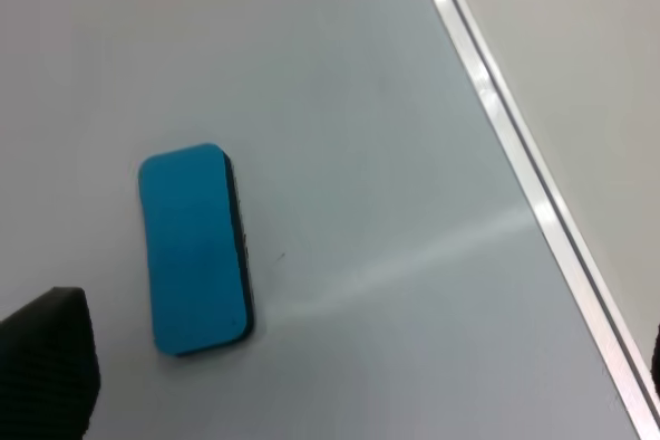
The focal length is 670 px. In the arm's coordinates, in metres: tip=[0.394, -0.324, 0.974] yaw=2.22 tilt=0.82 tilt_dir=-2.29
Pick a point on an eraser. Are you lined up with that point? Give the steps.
Eraser: pixel (195, 247)
Going straight down, the gripper lands at: (471, 433)
Gap right in the image ≈ -0.148 m
Gap up in the image ≈ 0.102 m
Image right, in the arm's axes = (cos(yaw), sin(yaw)) = (cos(2.22), sin(2.22)) = (-0.605, 0.797)
Image up, in the arm's axes = (-sin(yaw), cos(yaw)) = (-0.797, -0.605)
Move = gap right × image right + gap up × image up = -0.148 × (-0.605, 0.797) + 0.102 × (-0.797, -0.605) = (0.008, -0.180) m
Goal = tip + move = (0.394, -0.324) + (0.008, -0.180) = (0.402, -0.504) m
Length of the move = √(0.008² + (-0.180)²) = 0.180 m
Lined up (within 0.02 m)? 0.180 ≥ 0.02, so no
